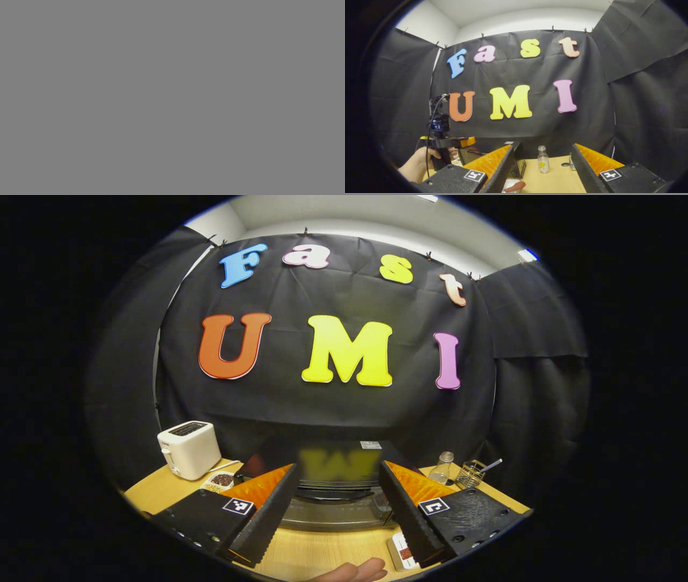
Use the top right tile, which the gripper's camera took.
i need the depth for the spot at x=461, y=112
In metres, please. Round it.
0.96 metres.
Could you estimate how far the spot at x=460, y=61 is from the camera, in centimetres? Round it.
101 centimetres.
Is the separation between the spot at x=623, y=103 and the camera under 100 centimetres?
Yes.
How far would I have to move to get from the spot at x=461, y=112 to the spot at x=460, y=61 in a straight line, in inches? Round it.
21 inches.
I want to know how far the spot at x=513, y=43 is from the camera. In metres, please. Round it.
1.07 metres.
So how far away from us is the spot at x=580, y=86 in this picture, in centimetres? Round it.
80 centimetres.
